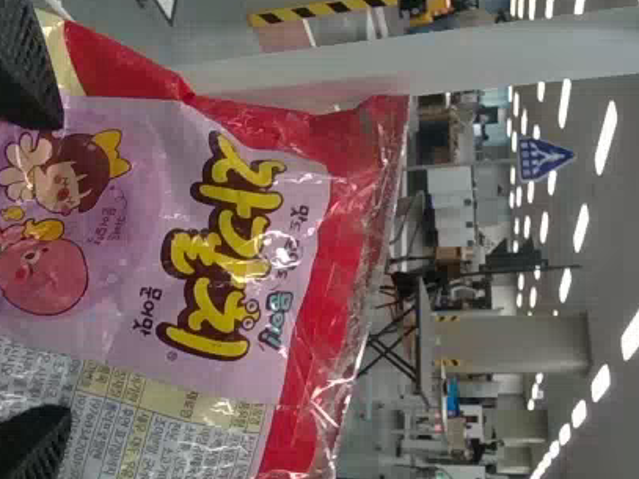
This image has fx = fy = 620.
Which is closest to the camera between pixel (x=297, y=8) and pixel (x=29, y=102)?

Pixel (x=29, y=102)

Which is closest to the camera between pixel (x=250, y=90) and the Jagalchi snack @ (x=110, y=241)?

The Jagalchi snack @ (x=110, y=241)

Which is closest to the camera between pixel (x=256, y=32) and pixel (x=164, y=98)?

Pixel (x=164, y=98)

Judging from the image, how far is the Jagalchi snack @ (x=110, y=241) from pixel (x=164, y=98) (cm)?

5 centimeters

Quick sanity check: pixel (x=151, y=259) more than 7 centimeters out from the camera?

Yes

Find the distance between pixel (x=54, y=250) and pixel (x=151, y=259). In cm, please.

3 centimeters

